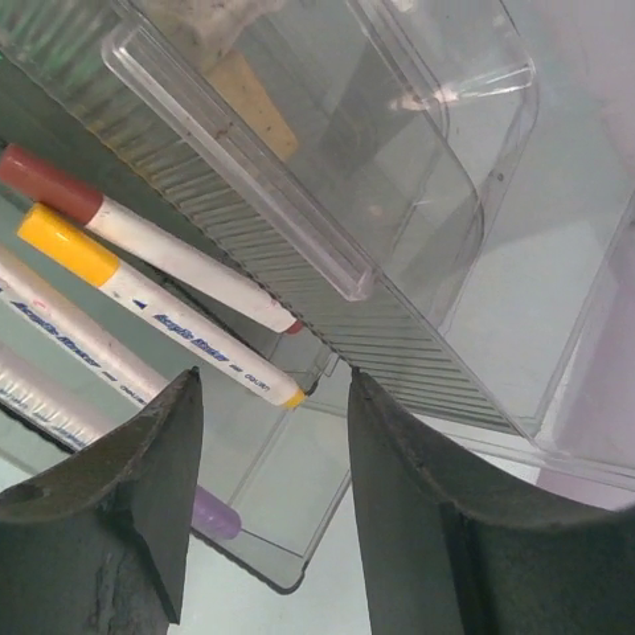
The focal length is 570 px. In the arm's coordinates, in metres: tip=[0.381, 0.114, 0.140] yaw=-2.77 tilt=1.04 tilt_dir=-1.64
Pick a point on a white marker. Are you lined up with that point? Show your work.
White marker: pixel (48, 232)
Going straight down, the gripper lands at: (109, 356)
Error right in the image ≈ -0.043 m
Error up in the image ≈ 0.042 m
Image right, in the arm's axes = (cos(yaw), sin(yaw)) = (cos(-2.77), sin(-2.77)) = (-0.932, -0.363)
Image up, in the arm's axes = (-sin(yaw), cos(yaw)) = (0.363, -0.932)
Move = error right * image right + error up * image up = -0.043 * (-0.932, -0.363) + 0.042 * (0.363, -0.932) = (0.055, -0.024) m
Target = tip + move = (0.381, 0.114) + (0.055, -0.024) = (0.436, 0.090) m
Distance to move = sqrt(0.055^2 + (-0.024)^2) = 0.060 m
Lined up (within 0.02 m)? 0.060 >= 0.02, so no
